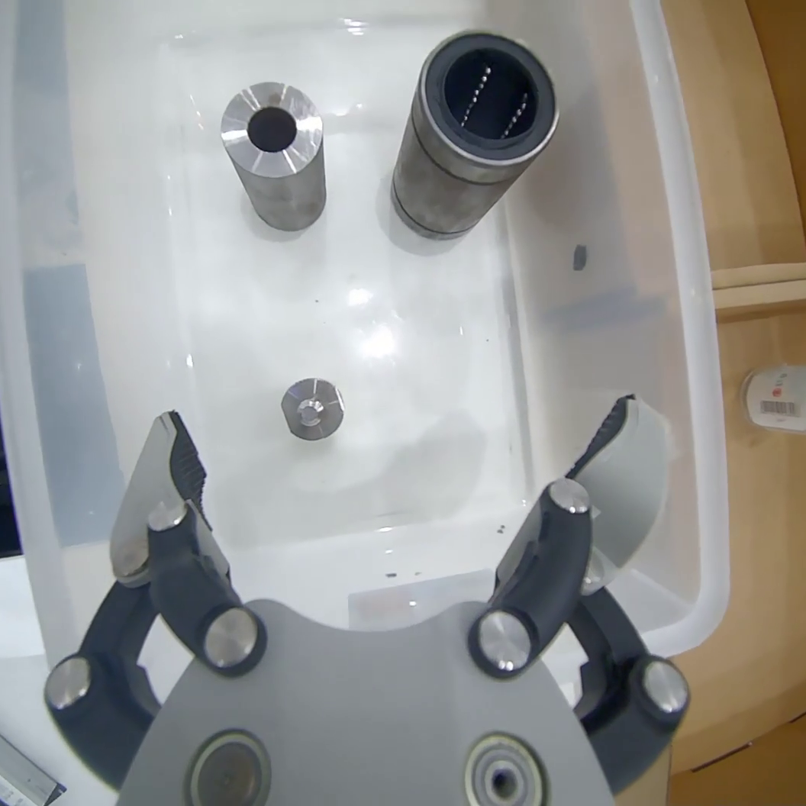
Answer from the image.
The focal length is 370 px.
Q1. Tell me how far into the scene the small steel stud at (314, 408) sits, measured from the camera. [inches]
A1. Approximately 5.4 inches.

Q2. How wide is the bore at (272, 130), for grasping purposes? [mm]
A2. Approximately 18 millimetres.

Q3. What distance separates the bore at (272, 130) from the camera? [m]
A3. Approximately 0.137 metres.

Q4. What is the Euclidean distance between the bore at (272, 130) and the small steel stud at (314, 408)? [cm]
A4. Approximately 10.9 centimetres.

